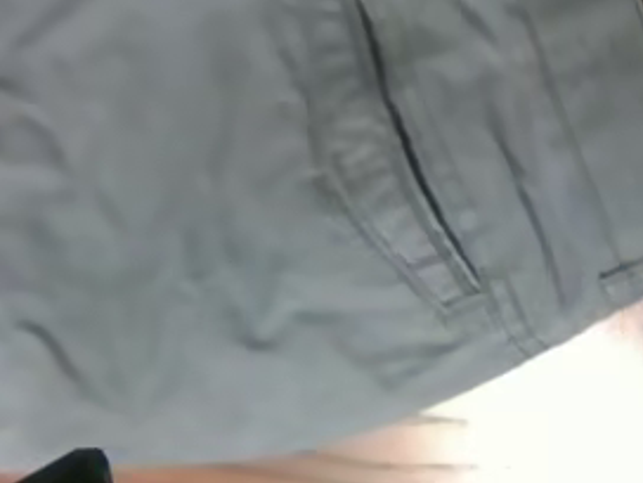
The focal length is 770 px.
Using depth, how far is the welt pocket at (x=403, y=162) from the shorts at (x=190, y=162)?
Roughly 11 cm.
Report the depth value at the surface at (x=606, y=204).
The camera is 24 cm from the surface at (x=606, y=204).
For this image, determine the depth of the welt pocket at (x=403, y=162).
Around 28 cm.
Is the surface at (x=1, y=330) farther from the camera than the surface at (x=530, y=332), or is it the other way around?
The surface at (x=1, y=330) is farther.
the depth at the surface at (x=535, y=162)?
26 cm or so.
Is the shorts at (x=190, y=162) nearer the camera than the surface at (x=438, y=55), or is it the reverse?
Pretty sure it's the surface at (x=438, y=55).
